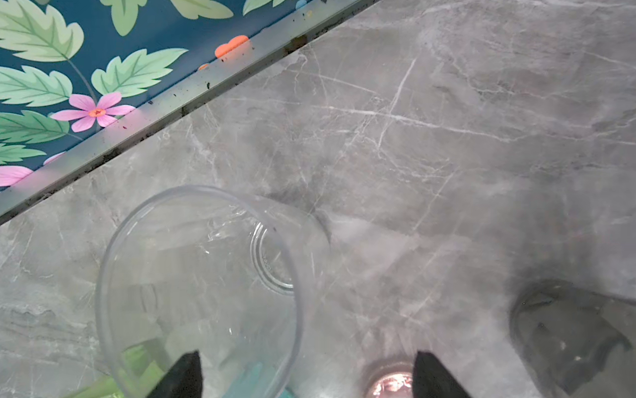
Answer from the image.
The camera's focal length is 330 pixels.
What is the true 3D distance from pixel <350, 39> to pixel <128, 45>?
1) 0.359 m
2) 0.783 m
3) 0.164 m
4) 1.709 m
3)

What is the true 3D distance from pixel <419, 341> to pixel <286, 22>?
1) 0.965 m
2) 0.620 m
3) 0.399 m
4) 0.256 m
4)

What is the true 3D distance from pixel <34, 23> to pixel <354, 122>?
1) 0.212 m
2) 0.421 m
1)

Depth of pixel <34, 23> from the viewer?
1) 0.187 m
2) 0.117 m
1)

